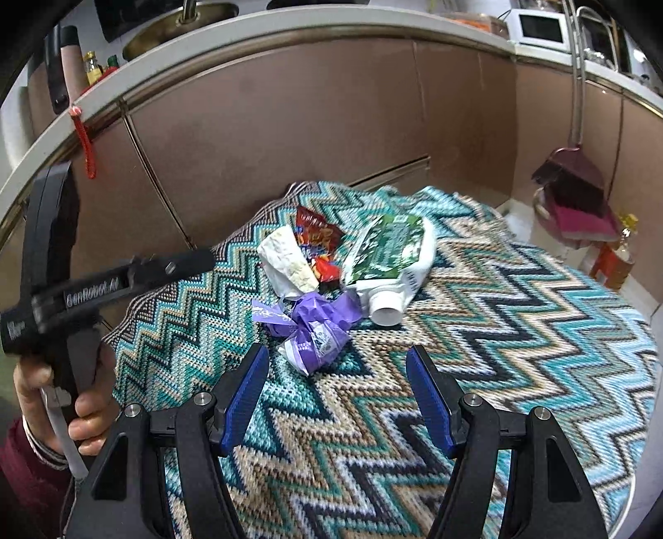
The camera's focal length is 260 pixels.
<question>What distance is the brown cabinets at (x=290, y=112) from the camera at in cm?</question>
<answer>35.3</answer>
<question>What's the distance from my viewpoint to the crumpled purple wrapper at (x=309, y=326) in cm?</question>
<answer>17.2</answer>
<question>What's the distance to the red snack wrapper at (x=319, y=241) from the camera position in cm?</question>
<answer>25.3</answer>
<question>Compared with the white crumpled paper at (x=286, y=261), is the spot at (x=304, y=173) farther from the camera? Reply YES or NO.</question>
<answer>YES.</answer>
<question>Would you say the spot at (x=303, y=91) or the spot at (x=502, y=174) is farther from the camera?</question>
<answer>spot at (x=502, y=174)</answer>
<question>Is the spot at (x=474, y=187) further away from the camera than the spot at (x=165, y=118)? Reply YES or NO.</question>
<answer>YES.</answer>
